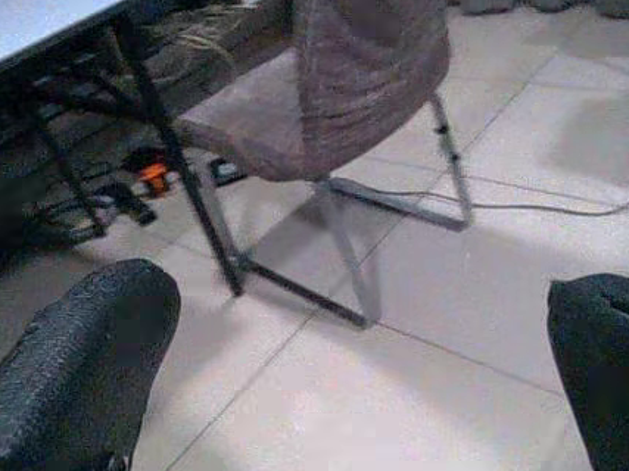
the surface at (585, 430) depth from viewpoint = 3.6 in.
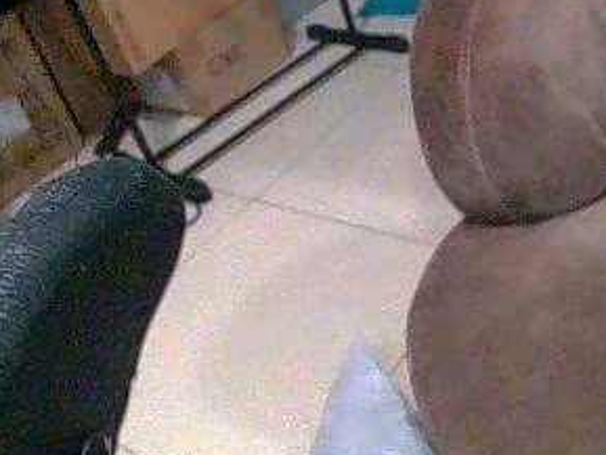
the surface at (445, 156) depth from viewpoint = 32.8 in.
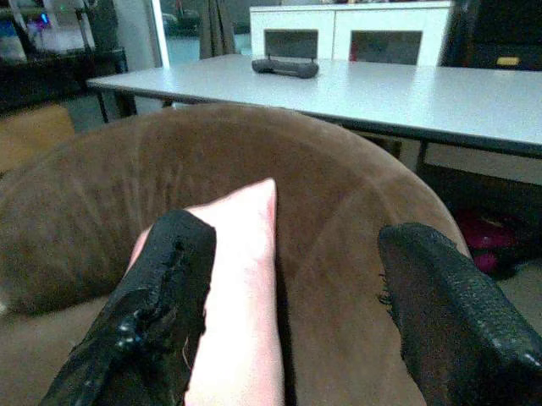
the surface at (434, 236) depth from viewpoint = 3.3 in.
